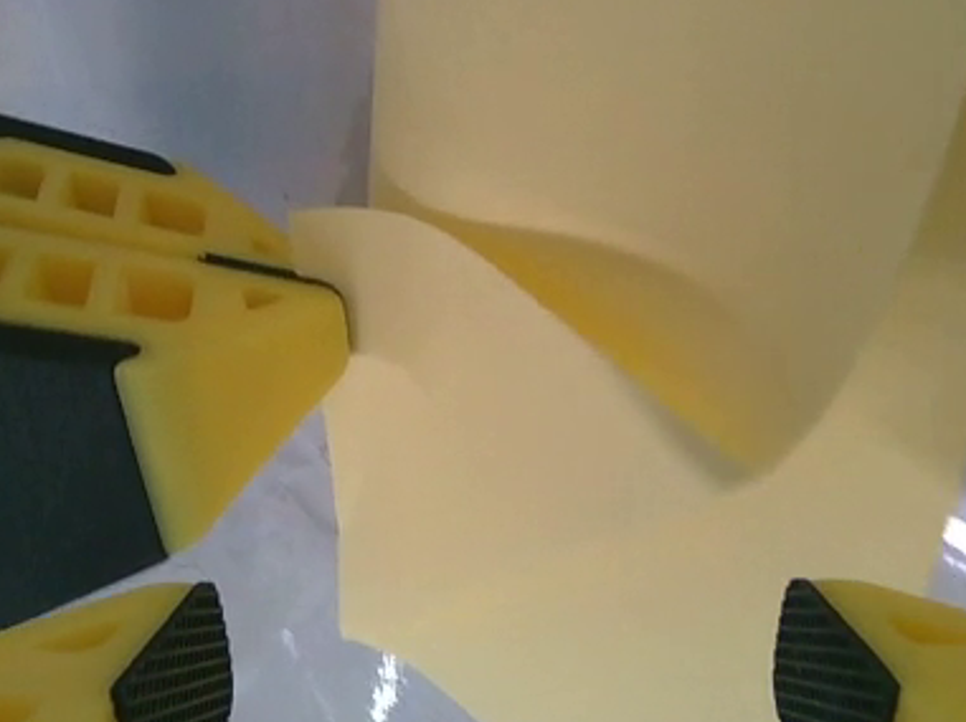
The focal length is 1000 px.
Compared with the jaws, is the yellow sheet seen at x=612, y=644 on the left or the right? right
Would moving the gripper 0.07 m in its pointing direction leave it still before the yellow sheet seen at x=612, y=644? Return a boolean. False
